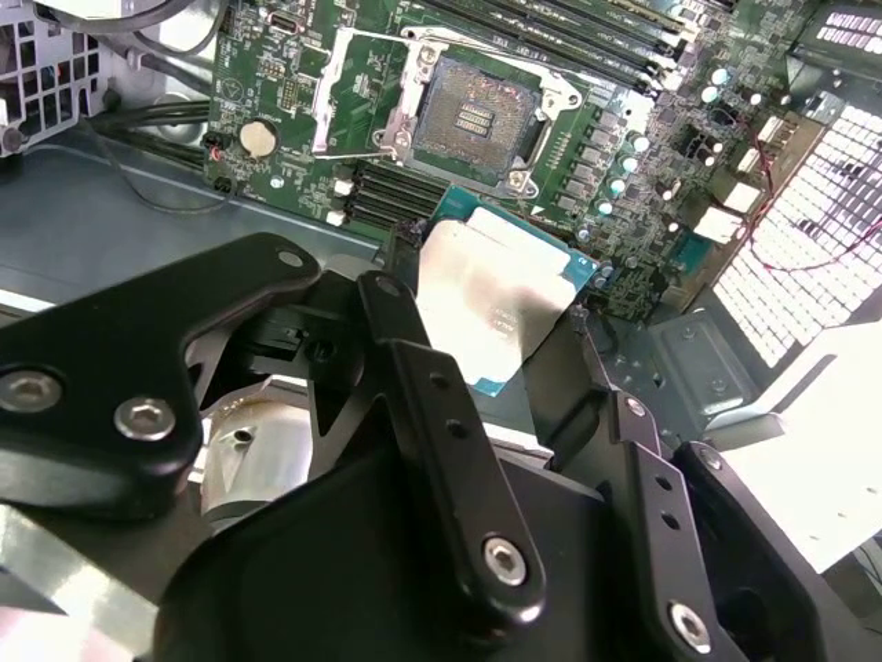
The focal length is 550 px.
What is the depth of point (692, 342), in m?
0.298
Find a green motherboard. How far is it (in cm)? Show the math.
Location: (596, 116)
Edge pixels: (207, 159), (742, 159)
Span in the image = 742 − 207 = 535 px
True span ≈ 30.8 cm
Distance = focal length × true span / span in the image = 550 × 30.8 / 535 = 31.7 cm
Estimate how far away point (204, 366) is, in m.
0.087
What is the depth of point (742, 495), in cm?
10.3
